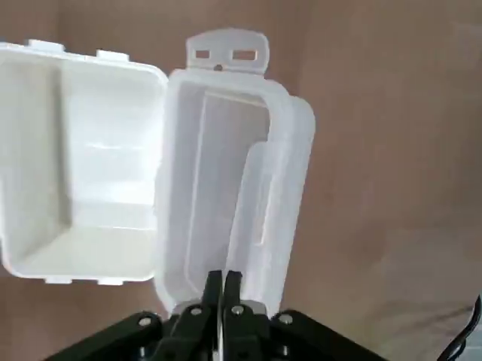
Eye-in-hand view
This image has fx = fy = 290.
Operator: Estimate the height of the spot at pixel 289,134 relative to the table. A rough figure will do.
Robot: about 9 in
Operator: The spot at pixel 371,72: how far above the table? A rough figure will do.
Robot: about 0 in
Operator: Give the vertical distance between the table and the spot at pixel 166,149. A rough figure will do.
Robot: about 7 in
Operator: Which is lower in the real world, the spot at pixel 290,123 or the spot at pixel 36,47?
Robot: the spot at pixel 36,47
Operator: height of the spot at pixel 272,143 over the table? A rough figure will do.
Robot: about 9 in
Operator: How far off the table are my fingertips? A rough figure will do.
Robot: about 10 in
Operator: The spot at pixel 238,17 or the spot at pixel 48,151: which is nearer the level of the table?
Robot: the spot at pixel 238,17
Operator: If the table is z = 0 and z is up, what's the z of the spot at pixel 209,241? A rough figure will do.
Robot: about 7 in
